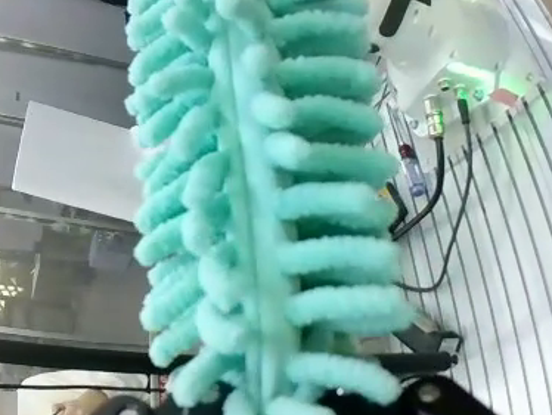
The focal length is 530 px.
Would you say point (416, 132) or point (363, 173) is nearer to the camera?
point (363, 173)

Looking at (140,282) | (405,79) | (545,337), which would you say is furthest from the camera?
(140,282)

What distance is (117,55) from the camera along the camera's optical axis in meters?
3.29

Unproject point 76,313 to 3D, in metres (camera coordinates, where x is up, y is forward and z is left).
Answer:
(-0.550, 2.532, 1.011)

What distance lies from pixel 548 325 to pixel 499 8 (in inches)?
16.89

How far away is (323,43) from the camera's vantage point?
0.369 ft

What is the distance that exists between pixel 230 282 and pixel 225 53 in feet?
0.16

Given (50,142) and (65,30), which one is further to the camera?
(65,30)

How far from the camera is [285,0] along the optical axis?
0.11 metres

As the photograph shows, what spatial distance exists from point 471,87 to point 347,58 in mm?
605

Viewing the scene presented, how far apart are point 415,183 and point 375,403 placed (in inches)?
27.81

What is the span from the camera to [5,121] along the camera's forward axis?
2694 mm

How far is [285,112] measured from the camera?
10.2cm

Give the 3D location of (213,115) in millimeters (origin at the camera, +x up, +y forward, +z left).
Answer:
(19, 108, 13)

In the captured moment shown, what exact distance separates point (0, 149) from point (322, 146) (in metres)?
2.98

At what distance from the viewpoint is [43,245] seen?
258.2cm

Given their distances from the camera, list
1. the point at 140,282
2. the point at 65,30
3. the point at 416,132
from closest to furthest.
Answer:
the point at 416,132 < the point at 140,282 < the point at 65,30

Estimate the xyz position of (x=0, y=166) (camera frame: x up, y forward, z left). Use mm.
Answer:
(215, 2613, 1497)

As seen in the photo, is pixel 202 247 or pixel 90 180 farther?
pixel 90 180

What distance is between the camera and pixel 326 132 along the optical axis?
0.366 feet

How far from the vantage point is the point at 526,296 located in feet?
1.94

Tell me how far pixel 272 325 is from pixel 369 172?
3.7cm

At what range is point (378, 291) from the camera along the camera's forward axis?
9.7 cm
